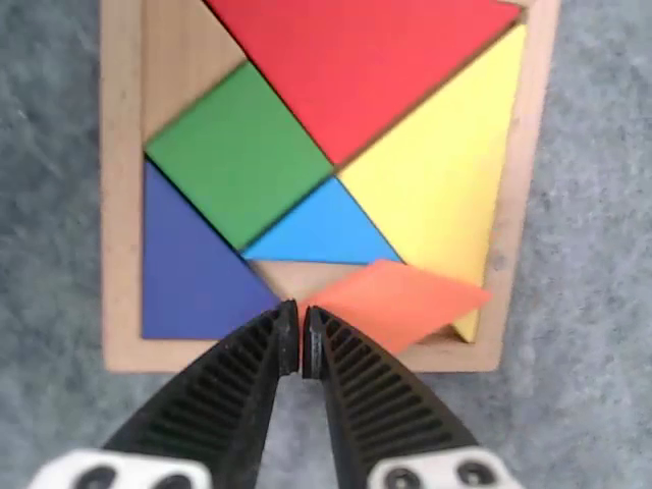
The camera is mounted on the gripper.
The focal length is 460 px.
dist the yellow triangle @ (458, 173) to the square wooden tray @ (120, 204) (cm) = 9
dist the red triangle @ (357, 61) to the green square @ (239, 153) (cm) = 4
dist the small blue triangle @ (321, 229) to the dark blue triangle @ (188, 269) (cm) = 4
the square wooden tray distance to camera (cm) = 12
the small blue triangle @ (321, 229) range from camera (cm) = 13
